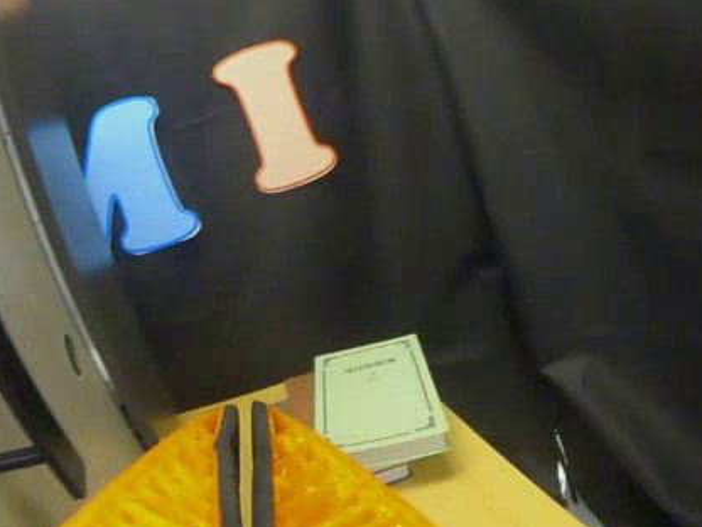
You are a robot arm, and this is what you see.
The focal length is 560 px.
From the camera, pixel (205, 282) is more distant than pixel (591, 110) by 0.23 m.
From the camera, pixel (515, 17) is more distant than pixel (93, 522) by 0.70 m.
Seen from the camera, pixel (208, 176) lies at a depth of 0.95 m.
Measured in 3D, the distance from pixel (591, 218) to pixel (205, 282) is 0.71 m.
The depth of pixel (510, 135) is 0.88 m.
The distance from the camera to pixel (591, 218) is 0.83 m.
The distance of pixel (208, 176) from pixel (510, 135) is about 0.55 m.
